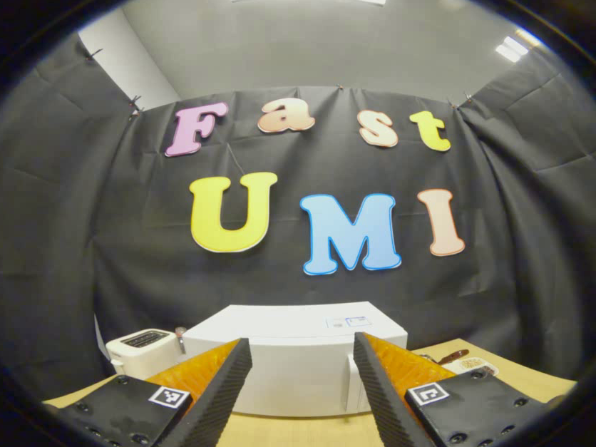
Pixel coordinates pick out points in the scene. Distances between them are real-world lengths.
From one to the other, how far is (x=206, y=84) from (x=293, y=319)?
2.777 metres

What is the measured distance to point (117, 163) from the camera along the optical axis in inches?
32.57

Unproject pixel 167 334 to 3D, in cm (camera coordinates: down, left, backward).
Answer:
(37.4, 40.0, -53.0)

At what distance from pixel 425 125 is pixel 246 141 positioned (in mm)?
934

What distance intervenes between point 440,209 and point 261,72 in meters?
2.284

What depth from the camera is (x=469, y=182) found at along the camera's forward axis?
0.865 metres

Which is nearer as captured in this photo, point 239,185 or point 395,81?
point 239,185

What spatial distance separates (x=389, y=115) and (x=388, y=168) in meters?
0.403

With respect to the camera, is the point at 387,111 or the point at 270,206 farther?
the point at 387,111

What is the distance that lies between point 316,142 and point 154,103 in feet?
6.490

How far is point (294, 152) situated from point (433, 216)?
0.635 m

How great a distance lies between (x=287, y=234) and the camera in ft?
2.558

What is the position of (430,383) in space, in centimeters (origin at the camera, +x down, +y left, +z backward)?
(8.0, -5.9, -6.4)

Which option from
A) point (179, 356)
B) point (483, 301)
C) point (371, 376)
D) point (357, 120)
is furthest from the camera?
point (357, 120)

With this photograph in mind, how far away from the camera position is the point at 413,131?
3.148ft

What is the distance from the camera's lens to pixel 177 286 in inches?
27.75

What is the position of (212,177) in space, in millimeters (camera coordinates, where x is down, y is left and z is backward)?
(-206, 334, -836)

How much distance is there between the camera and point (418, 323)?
2.188ft

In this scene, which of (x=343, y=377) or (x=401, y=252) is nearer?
(x=343, y=377)

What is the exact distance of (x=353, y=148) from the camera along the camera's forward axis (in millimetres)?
902

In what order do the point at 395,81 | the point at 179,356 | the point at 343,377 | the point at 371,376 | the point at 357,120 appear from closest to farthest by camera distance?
1. the point at 371,376
2. the point at 343,377
3. the point at 179,356
4. the point at 357,120
5. the point at 395,81

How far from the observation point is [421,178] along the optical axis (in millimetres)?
871

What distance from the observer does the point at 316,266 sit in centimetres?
75.0
